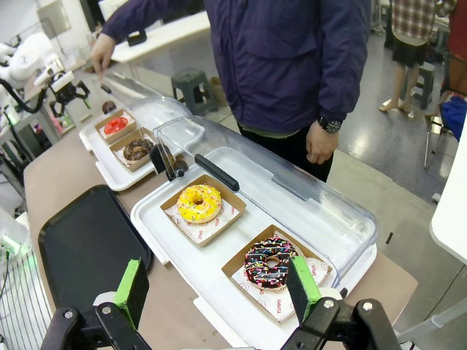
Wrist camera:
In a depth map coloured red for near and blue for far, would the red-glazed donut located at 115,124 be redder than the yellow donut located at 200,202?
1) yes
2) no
2)

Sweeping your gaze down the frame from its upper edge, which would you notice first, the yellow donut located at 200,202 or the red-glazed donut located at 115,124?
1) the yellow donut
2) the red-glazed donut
2)

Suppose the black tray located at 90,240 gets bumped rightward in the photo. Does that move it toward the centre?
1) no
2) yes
2)

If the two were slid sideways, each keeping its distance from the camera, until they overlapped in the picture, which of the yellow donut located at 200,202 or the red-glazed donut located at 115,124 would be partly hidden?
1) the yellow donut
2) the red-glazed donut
2)

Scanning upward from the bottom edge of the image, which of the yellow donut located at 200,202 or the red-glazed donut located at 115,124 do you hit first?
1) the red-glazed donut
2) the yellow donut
2)

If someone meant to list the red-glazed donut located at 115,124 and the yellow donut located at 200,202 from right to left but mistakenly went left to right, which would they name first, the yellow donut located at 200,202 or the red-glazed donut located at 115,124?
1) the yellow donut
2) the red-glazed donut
2)

